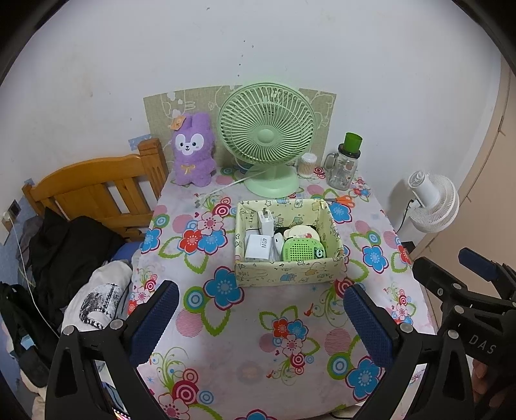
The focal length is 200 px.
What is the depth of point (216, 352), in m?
0.302
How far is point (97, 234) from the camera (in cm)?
68.0
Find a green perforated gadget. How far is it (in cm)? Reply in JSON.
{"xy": [296, 248], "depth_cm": 39.7}
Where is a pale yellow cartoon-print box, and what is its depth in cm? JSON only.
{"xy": [289, 213], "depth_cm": 43.9}
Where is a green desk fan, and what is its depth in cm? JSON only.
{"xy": [266, 121], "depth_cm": 35.5}
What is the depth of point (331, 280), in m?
0.382
